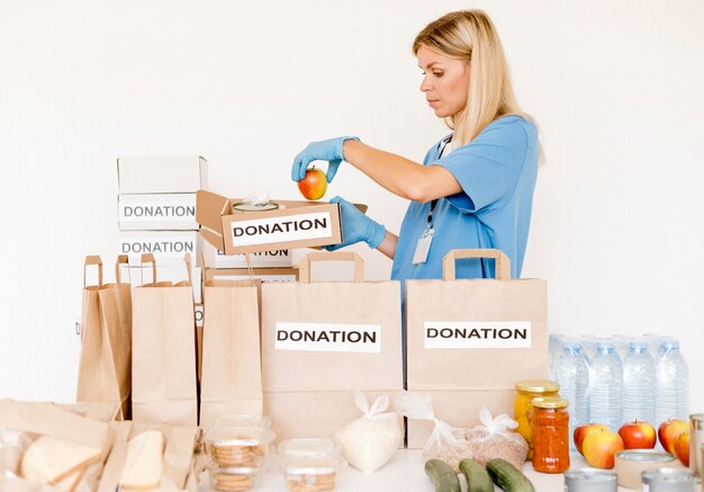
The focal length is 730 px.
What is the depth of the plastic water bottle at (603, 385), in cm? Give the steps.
Edges: (605, 341), (605, 425)
Actual span ≈ 17.2 cm
Apparent span = 425 - 341 = 84 px
Depth = focal length * actual span / apparent span = 730 * 17.2 / 84 = 149.5 cm
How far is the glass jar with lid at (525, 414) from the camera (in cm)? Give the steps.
Edges: (558, 385), (527, 457)
Actual span ≈ 14.0 cm
Apparent span = sqrt((558 - 527)^2 + (457 - 385)^2) = 78 px
Depth = focal length * actual span / apparent span = 730 * 14.0 / 78 = 131.0 cm
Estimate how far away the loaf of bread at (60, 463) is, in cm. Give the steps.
Edges: (28, 447), (95, 461)
Actual span ≈ 10.2 cm
Apparent span = sqrt((95 - 28)^2 + (461 - 447)^2) = 68 px
Depth = focal length * actual span / apparent span = 730 * 10.2 / 68 = 109.5 cm
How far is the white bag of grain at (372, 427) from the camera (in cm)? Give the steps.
Edges: (361, 392), (362, 472)
Actual span ≈ 14.1 cm
Apparent span = sqrt((362 - 361)^2 + (472 - 392)^2) = 80 px
Depth = focal length * actual span / apparent span = 730 * 14.1 / 80 = 128.7 cm
